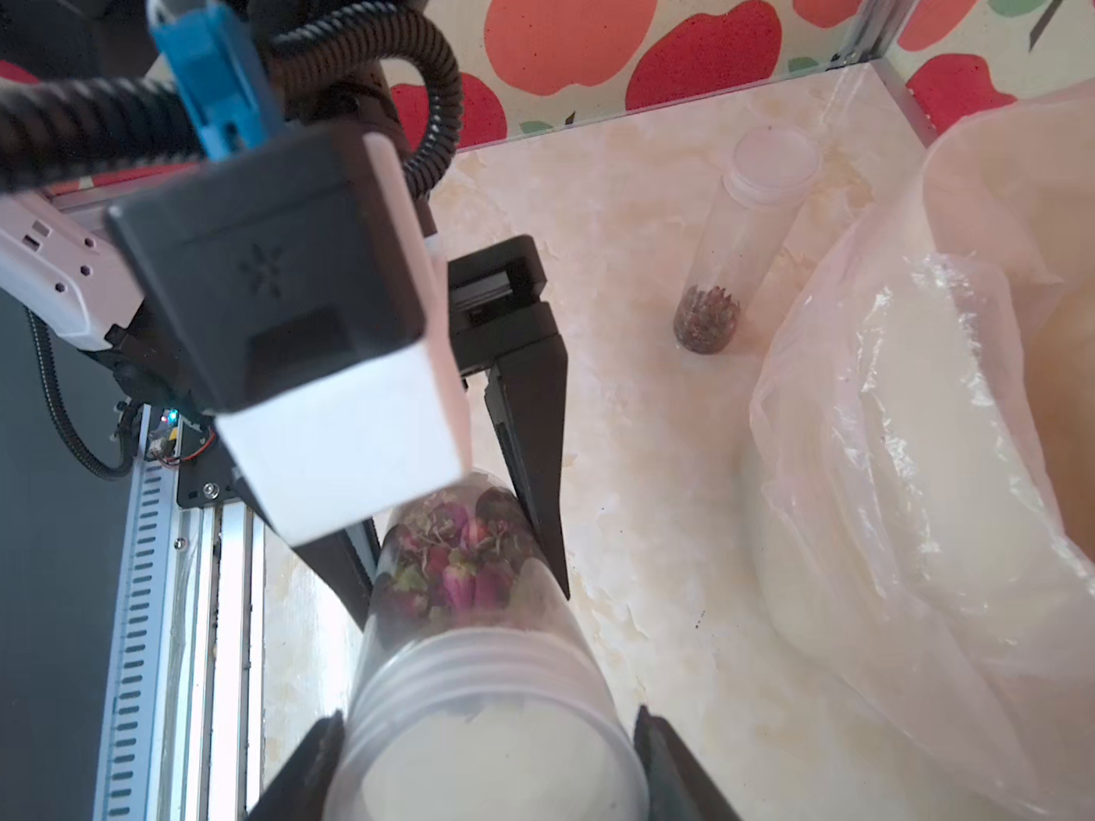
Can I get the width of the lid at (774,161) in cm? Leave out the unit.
5.0
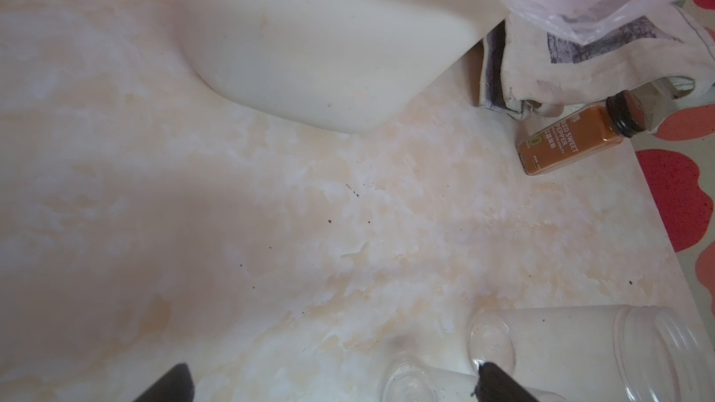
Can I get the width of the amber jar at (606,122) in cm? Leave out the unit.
4.3
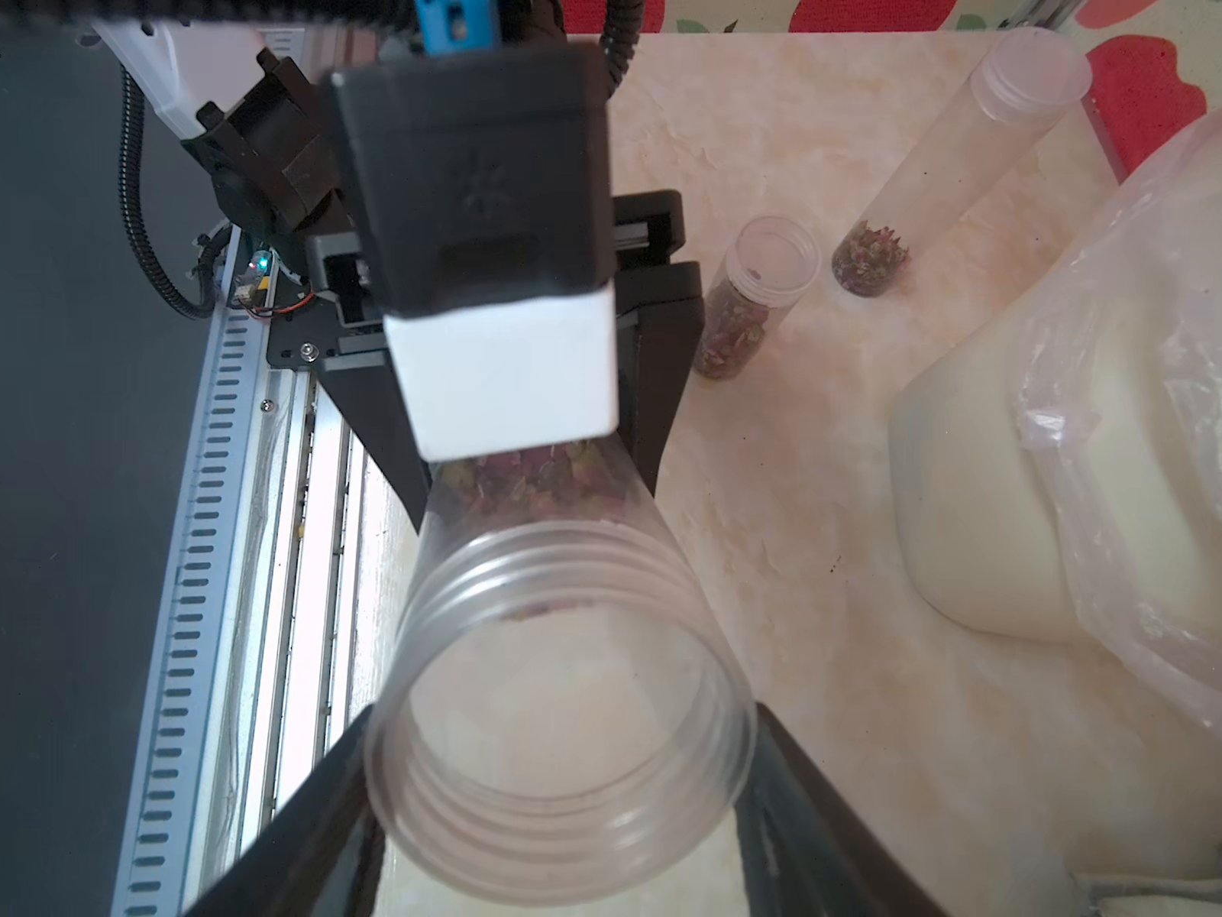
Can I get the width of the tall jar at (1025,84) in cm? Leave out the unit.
5.3
